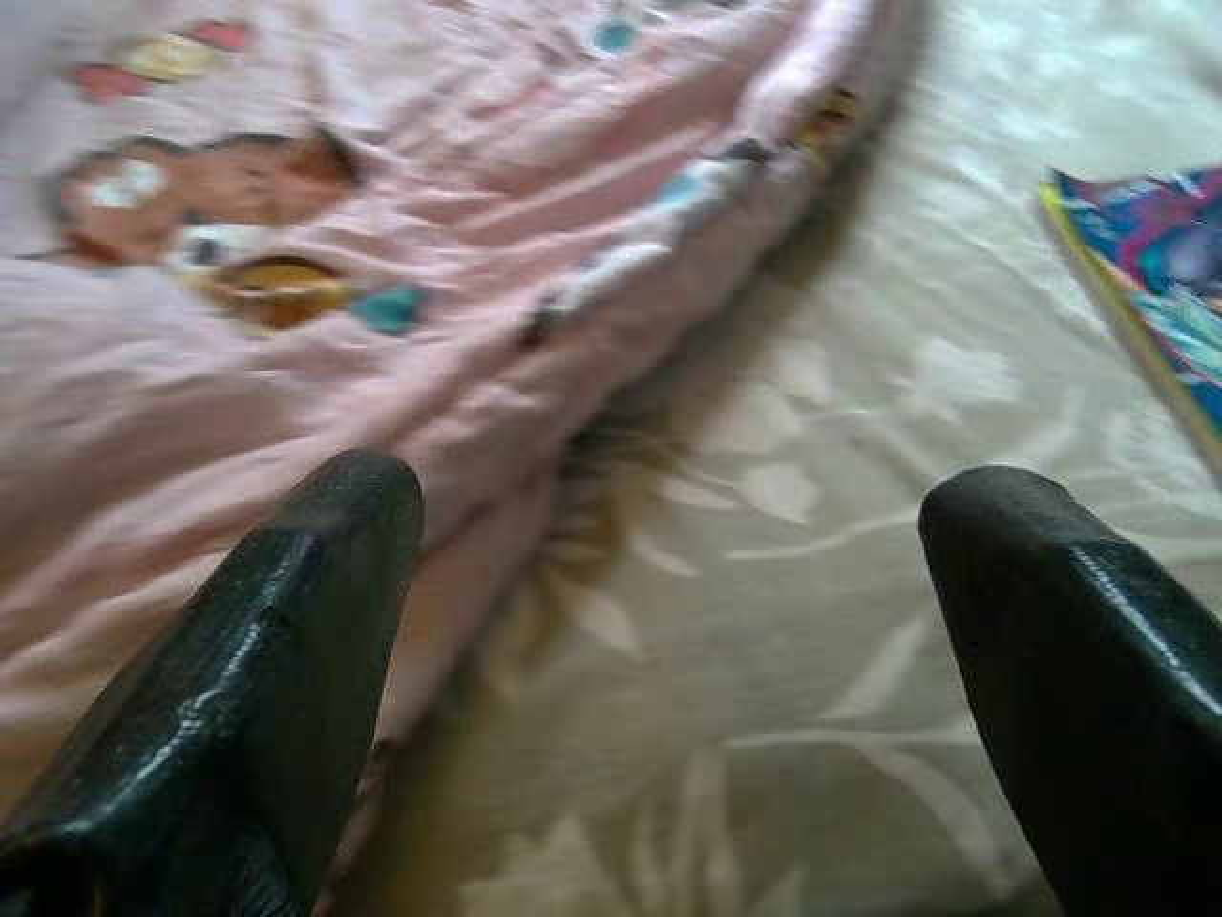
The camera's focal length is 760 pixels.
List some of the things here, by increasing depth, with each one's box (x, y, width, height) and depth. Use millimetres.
colorful book: [1043, 168, 179, 308]; 363 mm
pink blanket: [0, 0, 907, 812]; 404 mm

